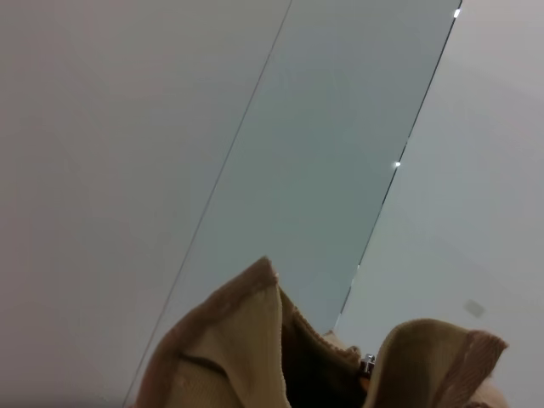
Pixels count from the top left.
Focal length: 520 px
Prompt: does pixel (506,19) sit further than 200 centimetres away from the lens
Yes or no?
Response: no

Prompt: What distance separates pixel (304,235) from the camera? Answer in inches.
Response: about 30.7 inches

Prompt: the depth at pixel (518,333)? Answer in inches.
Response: about 34.2 inches

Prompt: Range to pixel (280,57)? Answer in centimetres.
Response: about 62.3 centimetres

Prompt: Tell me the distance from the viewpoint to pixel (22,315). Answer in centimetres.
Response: about 46.9 centimetres

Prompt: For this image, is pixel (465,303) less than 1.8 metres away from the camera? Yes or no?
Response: yes

